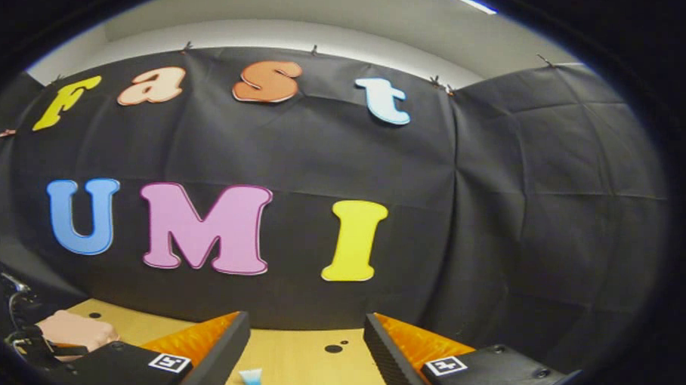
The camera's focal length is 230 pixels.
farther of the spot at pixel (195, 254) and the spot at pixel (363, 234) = spot at pixel (363, 234)
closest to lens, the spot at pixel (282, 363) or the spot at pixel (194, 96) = spot at pixel (282, 363)
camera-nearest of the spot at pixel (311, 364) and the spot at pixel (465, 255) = spot at pixel (311, 364)
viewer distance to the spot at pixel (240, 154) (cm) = 56
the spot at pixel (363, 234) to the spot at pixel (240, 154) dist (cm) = 43
